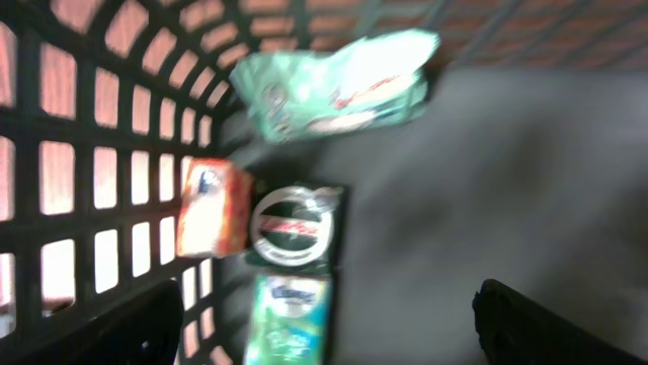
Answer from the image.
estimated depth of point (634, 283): 9.6 inches
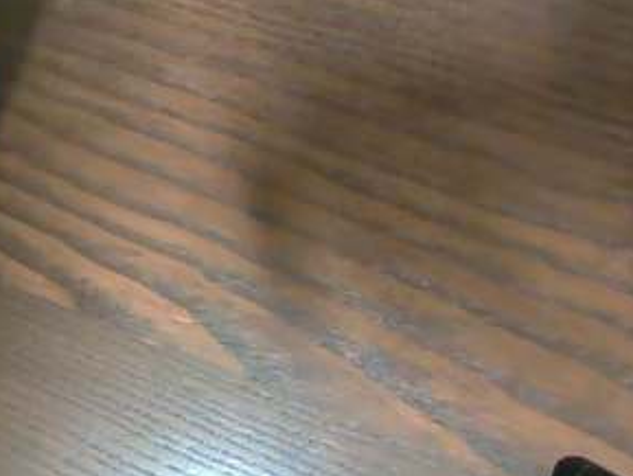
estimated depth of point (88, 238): 8.8 inches
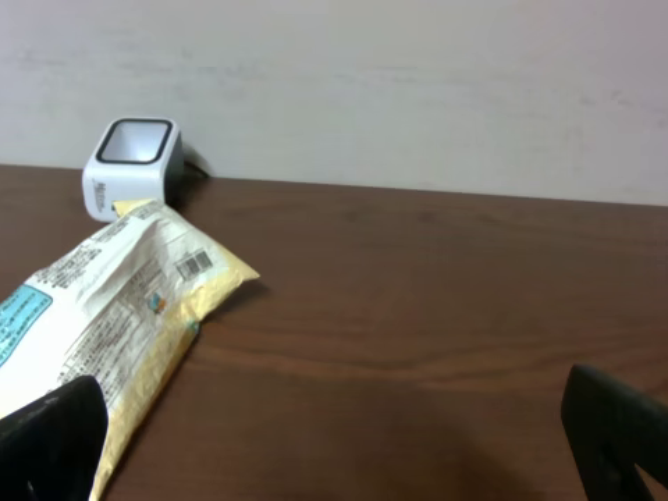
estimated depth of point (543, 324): 14.9 inches
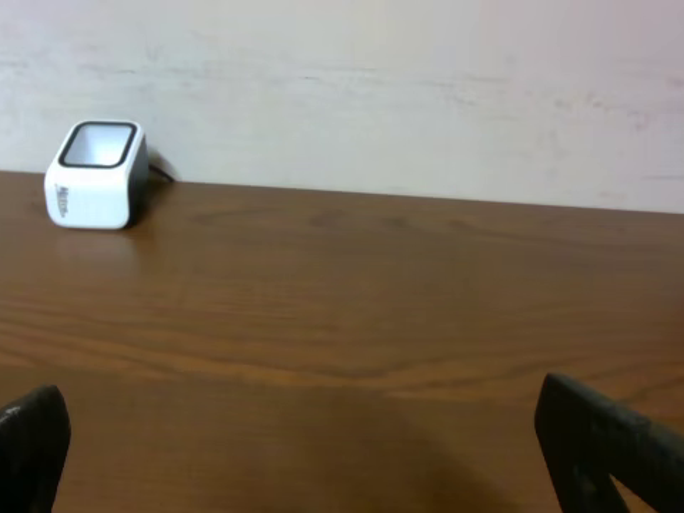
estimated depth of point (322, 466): 10.6 inches
